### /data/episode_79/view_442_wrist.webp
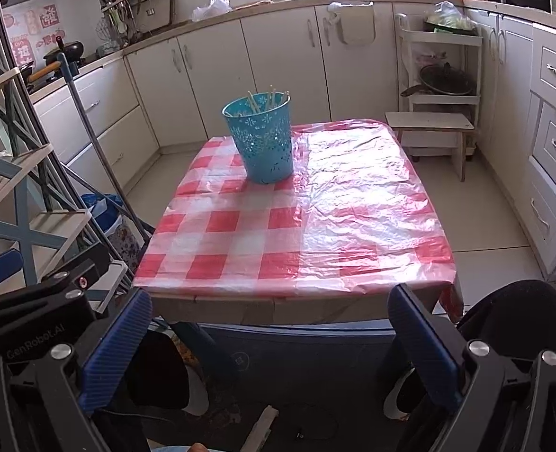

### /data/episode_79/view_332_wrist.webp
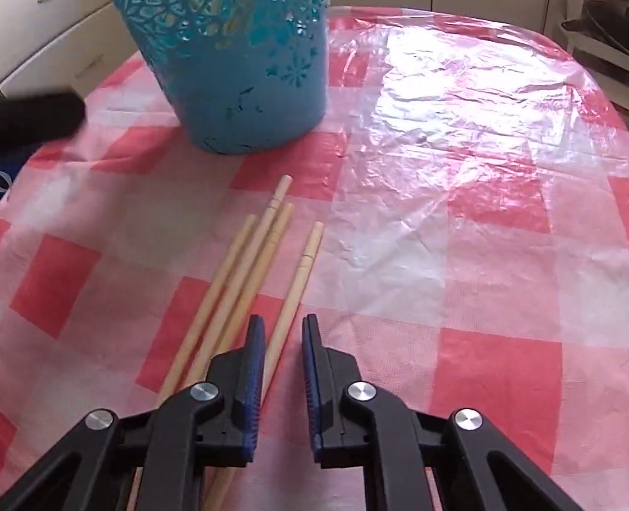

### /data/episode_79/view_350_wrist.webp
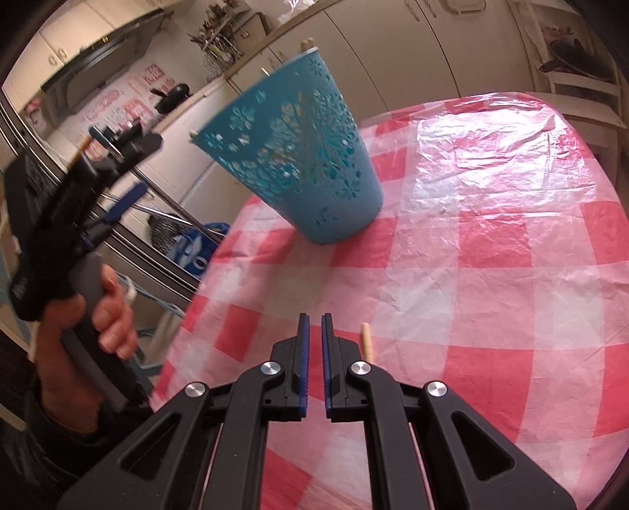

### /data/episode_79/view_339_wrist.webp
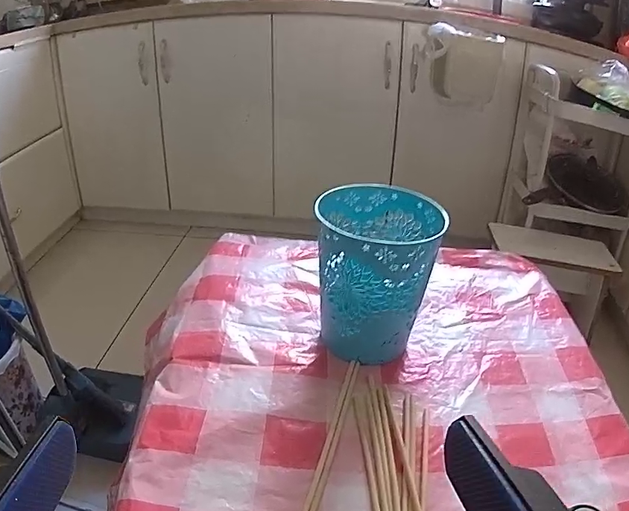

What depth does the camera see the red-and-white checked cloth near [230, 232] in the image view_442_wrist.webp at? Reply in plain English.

From where the picture was taken, the red-and-white checked cloth near [230, 232] in the image view_442_wrist.webp is about 50.0 cm away.

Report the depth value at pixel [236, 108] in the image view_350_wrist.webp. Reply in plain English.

The distance between the camera and pixel [236, 108] in the image view_350_wrist.webp comes out to 12.2 cm.

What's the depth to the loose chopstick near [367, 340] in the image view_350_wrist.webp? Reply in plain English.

From where the picture was taken, the loose chopstick near [367, 340] in the image view_350_wrist.webp is about 16.0 cm away.

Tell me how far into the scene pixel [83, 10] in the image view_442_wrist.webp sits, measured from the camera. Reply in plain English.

Along the camera's viewing axis, pixel [83, 10] in the image view_442_wrist.webp is 134.7 cm out.

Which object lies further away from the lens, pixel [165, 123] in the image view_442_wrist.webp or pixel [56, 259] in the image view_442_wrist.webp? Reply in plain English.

Comparing pixel [165, 123] in the image view_442_wrist.webp with pixel [56, 259] in the image view_442_wrist.webp, the object at greater depth is pixel [165, 123] in the image view_442_wrist.webp.

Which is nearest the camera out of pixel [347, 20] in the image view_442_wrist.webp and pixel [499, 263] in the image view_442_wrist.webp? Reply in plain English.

Of pixel [347, 20] in the image view_442_wrist.webp and pixel [499, 263] in the image view_442_wrist.webp, nearest the camera position is pixel [499, 263] in the image view_442_wrist.webp.

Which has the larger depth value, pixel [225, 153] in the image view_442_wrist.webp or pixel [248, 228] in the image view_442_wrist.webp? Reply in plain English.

Depth comparison of pixel [225, 153] in the image view_442_wrist.webp and pixel [248, 228] in the image view_442_wrist.webp: the farther is pixel [225, 153] in the image view_442_wrist.webp.

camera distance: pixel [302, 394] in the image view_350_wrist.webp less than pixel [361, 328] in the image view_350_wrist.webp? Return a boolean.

true

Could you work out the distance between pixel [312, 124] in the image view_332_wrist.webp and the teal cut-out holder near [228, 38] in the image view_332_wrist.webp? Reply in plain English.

Measured point to point, pixel [312, 124] in the image view_332_wrist.webp and the teal cut-out holder near [228, 38] in the image view_332_wrist.webp are 8.0 cm apart.

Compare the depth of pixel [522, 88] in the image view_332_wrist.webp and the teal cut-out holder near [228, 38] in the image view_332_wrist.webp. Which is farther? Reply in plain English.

Depth comparison of pixel [522, 88] in the image view_332_wrist.webp and the teal cut-out holder near [228, 38] in the image view_332_wrist.webp: the farther is pixel [522, 88] in the image view_332_wrist.webp.

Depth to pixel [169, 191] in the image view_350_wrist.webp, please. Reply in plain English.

Looking through the camera, pixel [169, 191] in the image view_350_wrist.webp is about 97.2 cm away.

